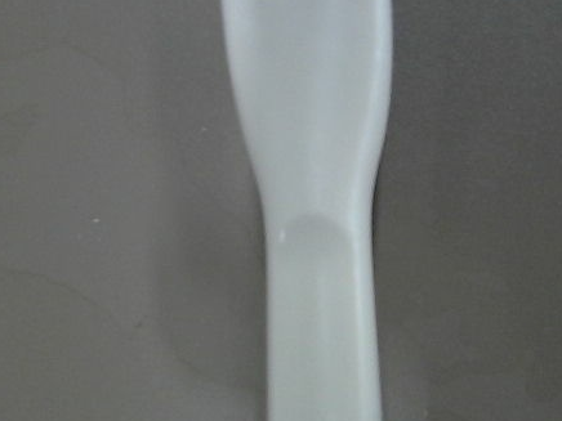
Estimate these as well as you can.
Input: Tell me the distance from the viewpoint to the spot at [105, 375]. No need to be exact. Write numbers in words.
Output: Twenty centimetres.
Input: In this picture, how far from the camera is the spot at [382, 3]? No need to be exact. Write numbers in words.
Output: Fourteen centimetres.
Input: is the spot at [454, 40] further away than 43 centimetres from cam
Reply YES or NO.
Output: NO.
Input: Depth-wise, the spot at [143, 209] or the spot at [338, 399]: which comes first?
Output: The spot at [338, 399].
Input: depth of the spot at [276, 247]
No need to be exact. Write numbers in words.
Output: Sixteen centimetres.
